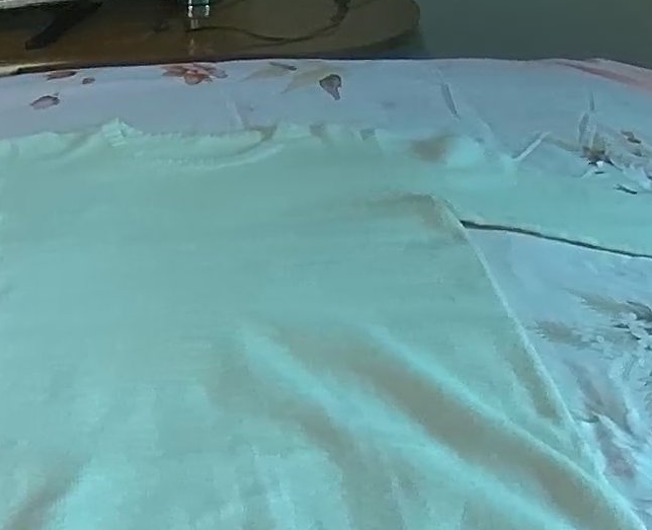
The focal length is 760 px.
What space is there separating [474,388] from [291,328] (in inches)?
4.70

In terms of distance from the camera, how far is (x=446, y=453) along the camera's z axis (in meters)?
0.397

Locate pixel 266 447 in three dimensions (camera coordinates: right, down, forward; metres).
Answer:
(-0.030, 0.094, 0.386)

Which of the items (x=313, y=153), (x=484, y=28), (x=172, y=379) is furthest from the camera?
(x=484, y=28)

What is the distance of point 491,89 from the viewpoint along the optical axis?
0.907 metres

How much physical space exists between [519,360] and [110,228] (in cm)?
30.5

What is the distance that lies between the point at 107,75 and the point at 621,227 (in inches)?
22.50

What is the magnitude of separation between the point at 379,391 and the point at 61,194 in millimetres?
315

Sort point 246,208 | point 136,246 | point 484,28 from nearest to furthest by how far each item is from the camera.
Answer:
1. point 136,246
2. point 246,208
3. point 484,28

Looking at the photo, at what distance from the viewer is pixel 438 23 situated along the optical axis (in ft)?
5.496

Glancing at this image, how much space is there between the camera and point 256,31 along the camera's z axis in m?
1.268

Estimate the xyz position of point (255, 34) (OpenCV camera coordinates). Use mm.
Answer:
(-106, -394, 1257)

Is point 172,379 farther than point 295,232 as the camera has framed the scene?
No

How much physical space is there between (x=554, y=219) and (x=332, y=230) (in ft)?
0.699

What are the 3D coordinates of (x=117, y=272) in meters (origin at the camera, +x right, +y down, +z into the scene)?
(-0.140, 0.004, 0.501)

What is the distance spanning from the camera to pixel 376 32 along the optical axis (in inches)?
52.62

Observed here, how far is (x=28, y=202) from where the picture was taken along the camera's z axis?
56.9cm

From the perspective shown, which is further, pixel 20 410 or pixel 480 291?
pixel 480 291

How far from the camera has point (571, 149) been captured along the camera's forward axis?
0.787 metres

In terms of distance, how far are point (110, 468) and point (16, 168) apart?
0.357m

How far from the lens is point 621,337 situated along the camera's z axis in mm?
521

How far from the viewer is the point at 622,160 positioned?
0.786 meters

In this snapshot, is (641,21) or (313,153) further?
(641,21)
